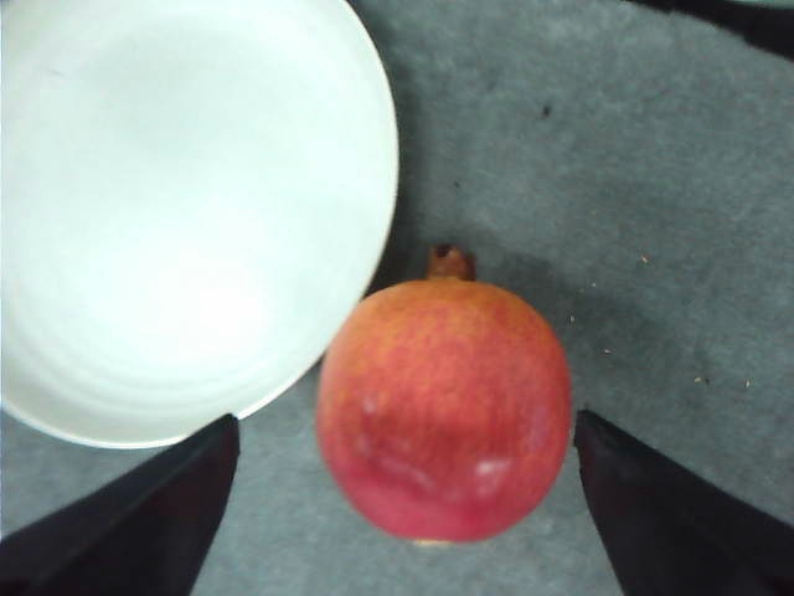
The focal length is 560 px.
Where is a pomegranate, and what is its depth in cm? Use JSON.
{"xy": [444, 400], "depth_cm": 13.7}
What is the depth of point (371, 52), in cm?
20.1
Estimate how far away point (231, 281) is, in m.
0.223
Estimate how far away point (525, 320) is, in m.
0.152
